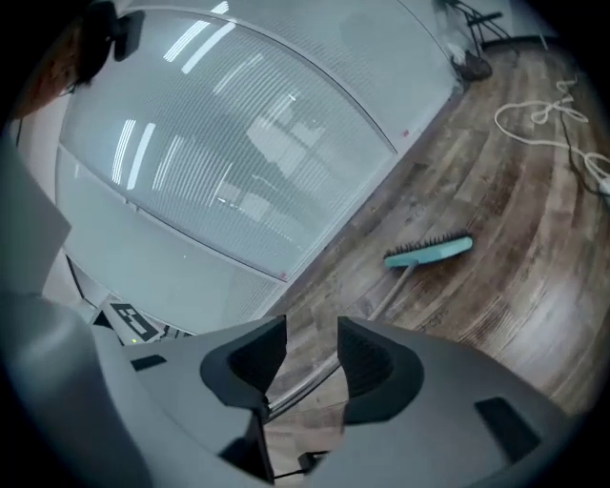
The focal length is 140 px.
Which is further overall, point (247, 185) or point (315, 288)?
point (315, 288)

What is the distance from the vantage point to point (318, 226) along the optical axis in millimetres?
823

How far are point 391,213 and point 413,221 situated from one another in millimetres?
122

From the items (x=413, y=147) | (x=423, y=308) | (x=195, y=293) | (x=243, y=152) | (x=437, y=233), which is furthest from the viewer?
(x=195, y=293)

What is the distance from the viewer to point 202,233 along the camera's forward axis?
677mm

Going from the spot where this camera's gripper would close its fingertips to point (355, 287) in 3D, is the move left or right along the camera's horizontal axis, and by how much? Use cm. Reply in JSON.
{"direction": "right", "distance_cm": 20.1}

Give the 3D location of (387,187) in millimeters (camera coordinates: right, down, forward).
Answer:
(416, -299, 664)

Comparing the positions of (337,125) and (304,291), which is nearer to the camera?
(337,125)

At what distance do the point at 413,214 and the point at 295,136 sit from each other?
0.60 meters

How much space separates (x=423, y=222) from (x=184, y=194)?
3.430 feet

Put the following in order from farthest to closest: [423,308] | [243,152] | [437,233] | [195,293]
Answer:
1. [195,293]
2. [243,152]
3. [437,233]
4. [423,308]

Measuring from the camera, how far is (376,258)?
1.760 feet

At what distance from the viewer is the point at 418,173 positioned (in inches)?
20.82

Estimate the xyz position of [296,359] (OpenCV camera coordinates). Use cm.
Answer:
(-5.2, 56.7, 59.5)

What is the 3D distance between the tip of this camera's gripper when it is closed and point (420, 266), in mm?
457

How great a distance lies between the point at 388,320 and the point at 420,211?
41.5 cm

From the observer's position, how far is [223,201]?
633 mm

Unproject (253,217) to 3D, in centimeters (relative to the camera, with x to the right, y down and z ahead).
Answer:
(-28.1, -13.9, 71.0)

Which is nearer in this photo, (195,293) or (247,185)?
(247,185)

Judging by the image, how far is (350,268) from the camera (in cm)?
62.5

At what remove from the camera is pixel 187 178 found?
0.53 meters

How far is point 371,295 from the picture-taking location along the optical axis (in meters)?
0.48

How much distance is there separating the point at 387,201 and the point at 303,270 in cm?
62.9

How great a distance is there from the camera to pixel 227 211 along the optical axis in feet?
2.17

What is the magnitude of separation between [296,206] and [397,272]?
0.55 m

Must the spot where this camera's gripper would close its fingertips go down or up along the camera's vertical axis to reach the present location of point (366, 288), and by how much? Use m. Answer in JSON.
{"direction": "down", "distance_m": 0.113}

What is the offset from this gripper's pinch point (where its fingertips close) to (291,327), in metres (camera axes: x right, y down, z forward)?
(-0.086, 0.419, 0.644)
